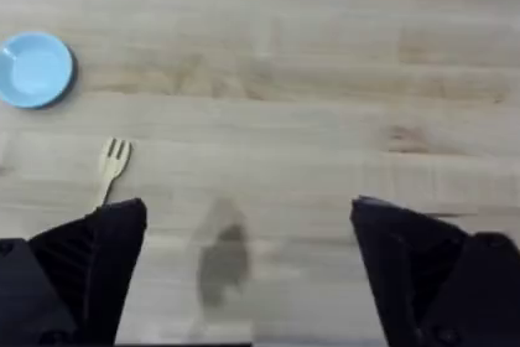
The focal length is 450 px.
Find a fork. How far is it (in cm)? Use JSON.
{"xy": [118, 148], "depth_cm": 42.7}
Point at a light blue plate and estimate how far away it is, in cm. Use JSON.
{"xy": [32, 68], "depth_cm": 44.1}
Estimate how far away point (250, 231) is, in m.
0.412
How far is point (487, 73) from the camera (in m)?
0.441
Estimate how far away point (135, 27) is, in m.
0.453
